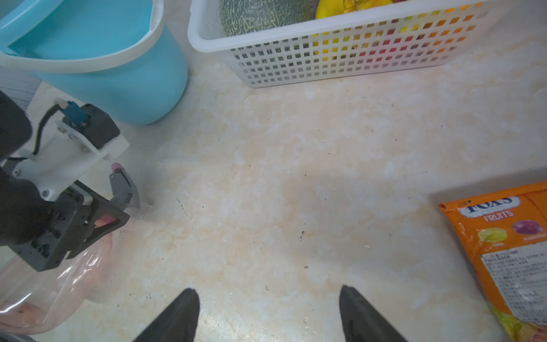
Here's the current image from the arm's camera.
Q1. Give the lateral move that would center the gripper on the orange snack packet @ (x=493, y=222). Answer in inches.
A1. 7.7 in to the right

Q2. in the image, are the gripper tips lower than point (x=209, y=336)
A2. No

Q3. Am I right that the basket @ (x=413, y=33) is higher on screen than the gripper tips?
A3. Yes

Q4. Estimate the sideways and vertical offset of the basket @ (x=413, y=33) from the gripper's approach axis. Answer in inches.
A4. 5.6 in to the right, 4.9 in up

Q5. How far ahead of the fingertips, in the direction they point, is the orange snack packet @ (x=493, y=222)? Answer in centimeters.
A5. Approx. 7.4 cm

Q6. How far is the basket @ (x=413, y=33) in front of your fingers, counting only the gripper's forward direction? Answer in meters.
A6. Approx. 0.170 m

